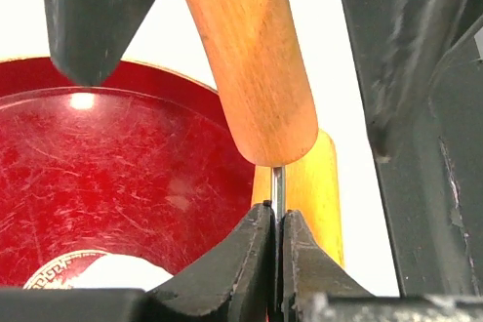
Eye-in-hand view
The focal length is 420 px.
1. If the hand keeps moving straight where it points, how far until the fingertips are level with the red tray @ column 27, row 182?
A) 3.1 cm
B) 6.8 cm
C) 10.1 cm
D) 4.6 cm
B
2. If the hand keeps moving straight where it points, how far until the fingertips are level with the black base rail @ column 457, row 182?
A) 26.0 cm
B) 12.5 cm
B
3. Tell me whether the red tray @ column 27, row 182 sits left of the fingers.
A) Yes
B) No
A
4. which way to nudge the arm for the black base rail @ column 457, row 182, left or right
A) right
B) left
A
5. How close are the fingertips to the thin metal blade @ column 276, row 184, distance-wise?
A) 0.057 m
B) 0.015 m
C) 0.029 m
B
